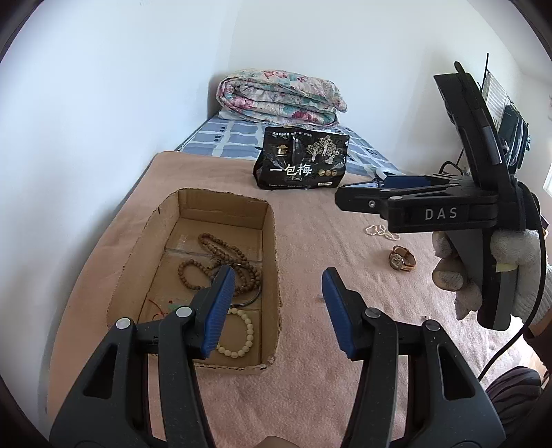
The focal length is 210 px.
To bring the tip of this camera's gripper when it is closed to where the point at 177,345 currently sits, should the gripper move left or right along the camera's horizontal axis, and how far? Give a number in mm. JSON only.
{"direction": "left", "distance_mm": 33}

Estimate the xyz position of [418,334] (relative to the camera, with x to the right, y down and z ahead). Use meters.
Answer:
(0.057, 0.047, 0.061)

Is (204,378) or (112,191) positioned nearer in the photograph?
(204,378)

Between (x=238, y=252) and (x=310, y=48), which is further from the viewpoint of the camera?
(x=310, y=48)

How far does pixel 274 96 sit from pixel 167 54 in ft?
2.36

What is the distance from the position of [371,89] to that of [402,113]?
1.293 ft

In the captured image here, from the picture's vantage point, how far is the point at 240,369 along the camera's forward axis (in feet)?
0.47

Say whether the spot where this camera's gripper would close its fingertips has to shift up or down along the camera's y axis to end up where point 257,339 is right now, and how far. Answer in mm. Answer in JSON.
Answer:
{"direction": "down", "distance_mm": 109}

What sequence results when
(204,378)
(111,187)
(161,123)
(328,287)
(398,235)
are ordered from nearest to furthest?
(328,287) → (204,378) → (111,187) → (398,235) → (161,123)

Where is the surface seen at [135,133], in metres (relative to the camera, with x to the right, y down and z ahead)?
(-0.330, -0.196, 0.389)

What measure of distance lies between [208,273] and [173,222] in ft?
0.39

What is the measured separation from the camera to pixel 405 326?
0.222 ft

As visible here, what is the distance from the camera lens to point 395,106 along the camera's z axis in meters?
1.49

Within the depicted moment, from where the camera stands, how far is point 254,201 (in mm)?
346

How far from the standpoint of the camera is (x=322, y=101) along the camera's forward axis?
1.04 meters

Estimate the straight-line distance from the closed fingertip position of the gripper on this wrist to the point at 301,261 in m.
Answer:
0.22

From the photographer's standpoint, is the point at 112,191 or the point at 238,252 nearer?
the point at 238,252

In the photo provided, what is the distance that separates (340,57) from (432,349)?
1808mm

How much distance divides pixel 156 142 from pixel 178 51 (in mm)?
318

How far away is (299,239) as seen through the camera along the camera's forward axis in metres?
0.38

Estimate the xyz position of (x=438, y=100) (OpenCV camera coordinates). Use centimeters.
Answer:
(159.9, -115.3, 139.7)

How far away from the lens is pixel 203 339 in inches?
2.55

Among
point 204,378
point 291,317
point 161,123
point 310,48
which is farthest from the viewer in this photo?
point 310,48

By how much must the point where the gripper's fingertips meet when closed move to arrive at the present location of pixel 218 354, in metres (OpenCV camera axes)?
(-0.065, 0.120, 0.066)

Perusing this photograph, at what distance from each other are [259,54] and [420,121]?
5.140 ft

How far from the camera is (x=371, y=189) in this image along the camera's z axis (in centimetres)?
14.4

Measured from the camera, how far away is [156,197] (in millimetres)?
402
